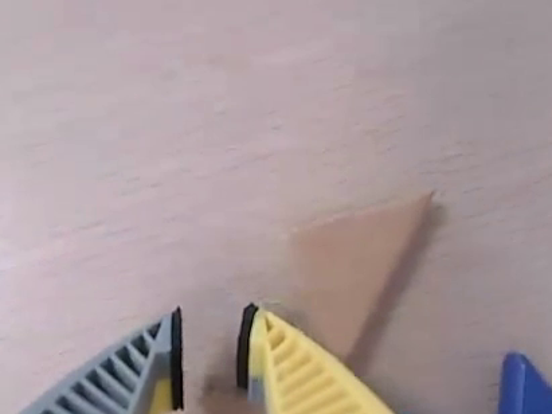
Question: How far away from the viewer does the spot at <458, 163> sit?
Answer: 0.142 m.

Question: please estimate depth for the spot at <192, 355>
Answer: 0.130 m.

Question: Estimate depth: the spot at <528, 77>.
Answer: 0.149 m.

Question: Let me know the depth of the spot at <453, 406>.
Answer: 0.130 m.

